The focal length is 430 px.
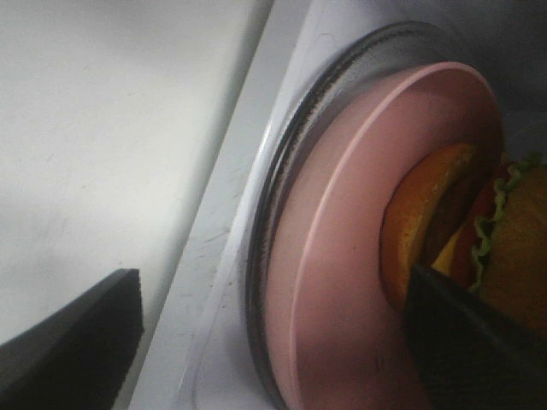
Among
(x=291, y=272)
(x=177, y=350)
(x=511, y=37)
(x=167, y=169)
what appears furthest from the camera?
(x=511, y=37)

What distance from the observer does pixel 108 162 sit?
0.189m

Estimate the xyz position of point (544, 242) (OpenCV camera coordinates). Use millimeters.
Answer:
(121, 24, 192)

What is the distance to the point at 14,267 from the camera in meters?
0.171

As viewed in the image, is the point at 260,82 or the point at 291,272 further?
the point at 260,82

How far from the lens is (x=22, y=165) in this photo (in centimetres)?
16.6

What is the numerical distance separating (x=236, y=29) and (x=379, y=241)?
0.141 m

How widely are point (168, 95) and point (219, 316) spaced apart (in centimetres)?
10.5

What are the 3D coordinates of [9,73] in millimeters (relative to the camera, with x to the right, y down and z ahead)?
(-97, -42, 158)

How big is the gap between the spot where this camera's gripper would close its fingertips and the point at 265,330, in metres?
0.072

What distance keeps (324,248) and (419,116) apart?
0.322 feet

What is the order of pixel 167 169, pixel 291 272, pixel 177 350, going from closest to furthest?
pixel 291 272 → pixel 177 350 → pixel 167 169

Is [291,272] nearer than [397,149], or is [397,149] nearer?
[291,272]

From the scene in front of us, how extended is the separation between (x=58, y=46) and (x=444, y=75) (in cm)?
18.0

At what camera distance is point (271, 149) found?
19.1 cm

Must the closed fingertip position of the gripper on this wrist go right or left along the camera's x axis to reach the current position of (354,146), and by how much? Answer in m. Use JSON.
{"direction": "right", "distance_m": 0.030}

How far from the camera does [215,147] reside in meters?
0.226

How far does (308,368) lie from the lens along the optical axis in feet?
0.691

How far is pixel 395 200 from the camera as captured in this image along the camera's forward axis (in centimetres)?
24.4

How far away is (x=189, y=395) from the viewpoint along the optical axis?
7.28 inches

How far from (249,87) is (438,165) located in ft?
0.381

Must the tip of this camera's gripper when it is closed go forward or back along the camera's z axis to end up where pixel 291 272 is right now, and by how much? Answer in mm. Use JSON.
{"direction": "forward", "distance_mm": 42}

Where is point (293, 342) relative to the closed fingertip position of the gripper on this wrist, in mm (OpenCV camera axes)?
(7, 27, 42)

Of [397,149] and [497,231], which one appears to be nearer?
[497,231]

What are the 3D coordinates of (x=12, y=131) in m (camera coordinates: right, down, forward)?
(-0.098, -0.021, 0.162)

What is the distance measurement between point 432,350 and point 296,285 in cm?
6.2

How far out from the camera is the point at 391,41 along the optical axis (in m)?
0.234
